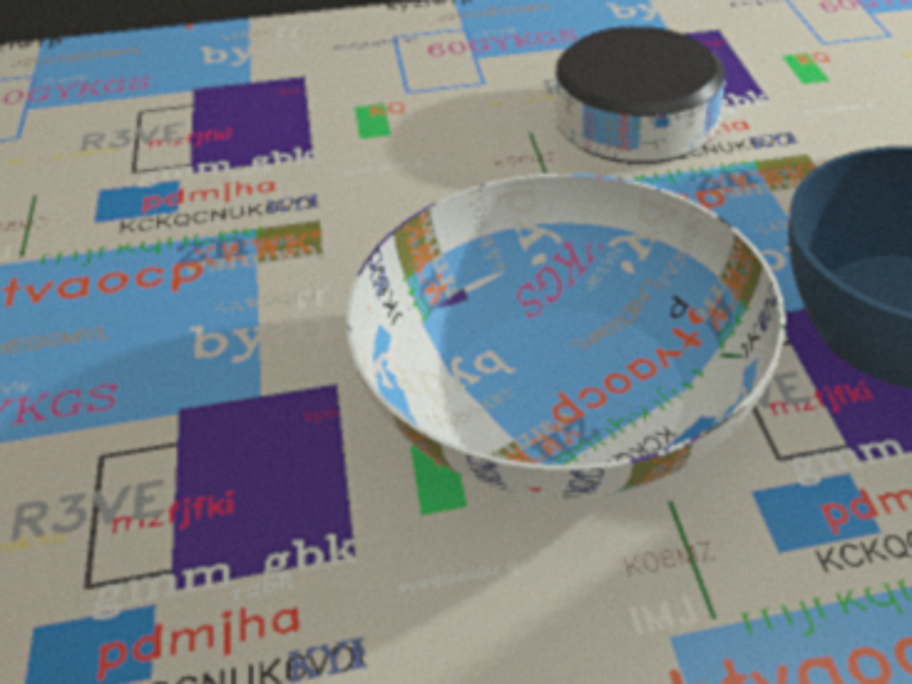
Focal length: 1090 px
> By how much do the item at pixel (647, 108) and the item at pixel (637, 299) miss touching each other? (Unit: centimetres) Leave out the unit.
8
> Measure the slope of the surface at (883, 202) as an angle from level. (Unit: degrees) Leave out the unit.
71
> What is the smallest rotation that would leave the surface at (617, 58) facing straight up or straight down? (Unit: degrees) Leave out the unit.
0
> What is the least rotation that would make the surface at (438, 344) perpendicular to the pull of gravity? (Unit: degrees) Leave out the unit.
42
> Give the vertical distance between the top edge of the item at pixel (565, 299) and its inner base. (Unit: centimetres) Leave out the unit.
5
